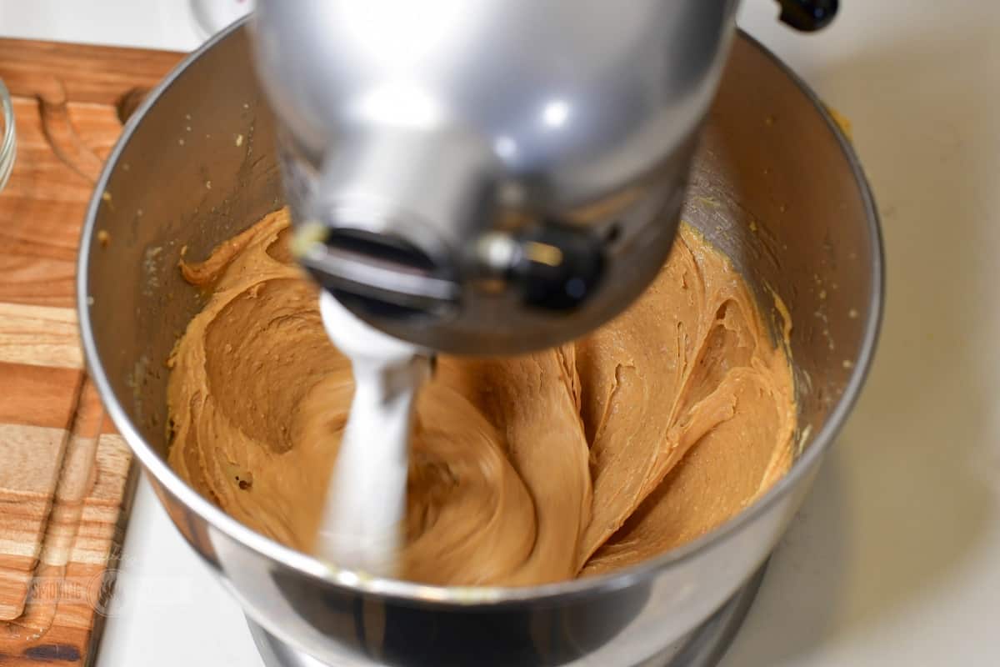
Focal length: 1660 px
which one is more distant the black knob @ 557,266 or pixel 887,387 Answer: pixel 887,387
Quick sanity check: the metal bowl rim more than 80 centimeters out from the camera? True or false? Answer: false
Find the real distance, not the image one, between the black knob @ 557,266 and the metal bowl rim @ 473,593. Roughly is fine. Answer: 10 centimeters
